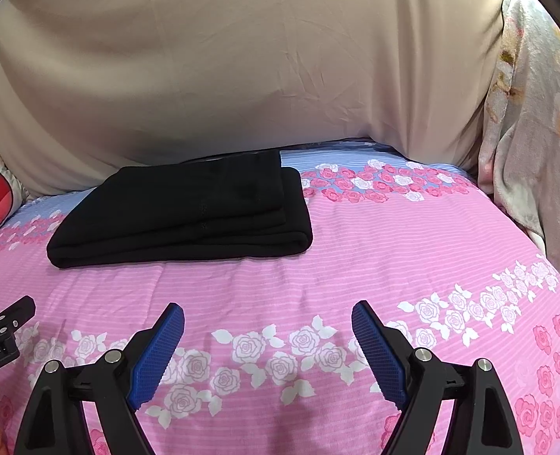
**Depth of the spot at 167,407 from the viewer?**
10.3 centimeters

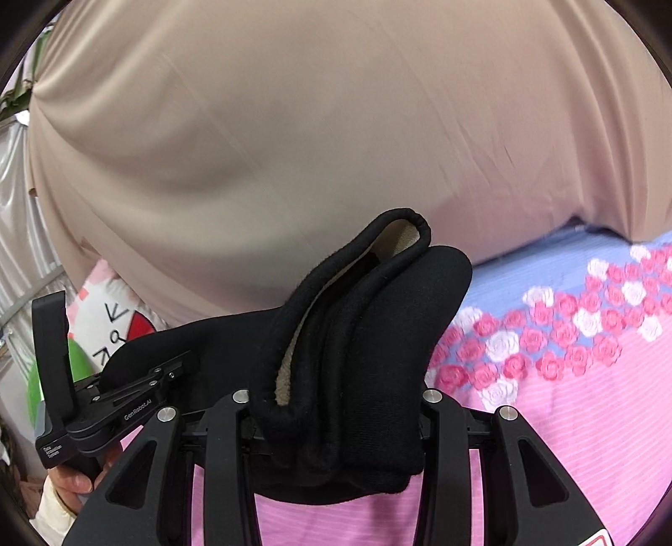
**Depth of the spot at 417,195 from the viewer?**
22.4 centimeters

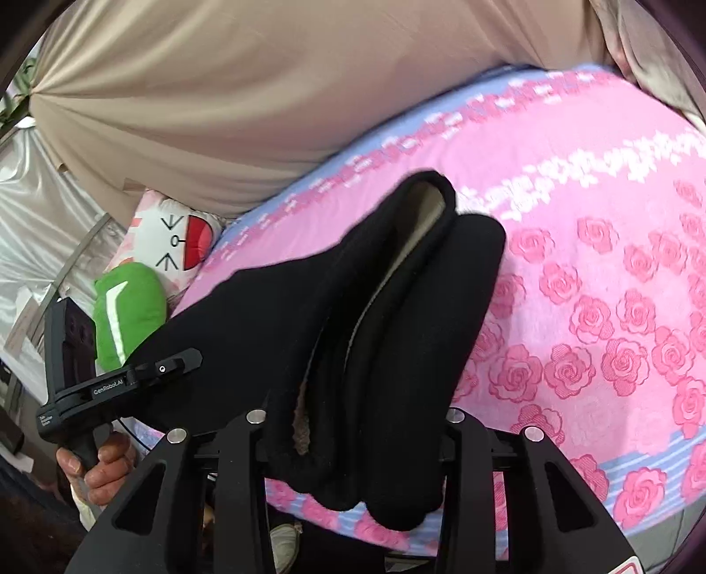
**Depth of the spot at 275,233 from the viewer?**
53.4 centimeters

